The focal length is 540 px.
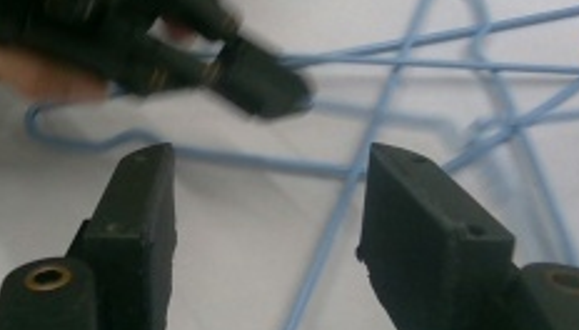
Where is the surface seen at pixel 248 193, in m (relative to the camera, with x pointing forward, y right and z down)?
(0.268, -0.021, 0.014)

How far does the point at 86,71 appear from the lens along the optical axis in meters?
0.207

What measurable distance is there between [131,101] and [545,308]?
272 mm

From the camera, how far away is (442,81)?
0.317 metres

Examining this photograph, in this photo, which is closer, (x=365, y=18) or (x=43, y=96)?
(x=43, y=96)

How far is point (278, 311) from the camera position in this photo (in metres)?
0.232

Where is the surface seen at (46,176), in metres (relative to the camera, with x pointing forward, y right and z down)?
(0.271, -0.128, 0.006)

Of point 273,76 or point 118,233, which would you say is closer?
point 118,233

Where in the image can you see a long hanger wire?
[315,263]

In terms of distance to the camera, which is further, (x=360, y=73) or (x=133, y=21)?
(x=360, y=73)

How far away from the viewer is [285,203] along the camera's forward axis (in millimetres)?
265

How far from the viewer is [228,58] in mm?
219

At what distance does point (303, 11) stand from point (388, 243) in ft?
0.928

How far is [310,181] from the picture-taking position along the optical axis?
0.273m

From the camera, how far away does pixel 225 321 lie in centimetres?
22.9

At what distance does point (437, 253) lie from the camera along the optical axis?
79 millimetres

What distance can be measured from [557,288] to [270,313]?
17.3cm

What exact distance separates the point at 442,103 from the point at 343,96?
5.3cm
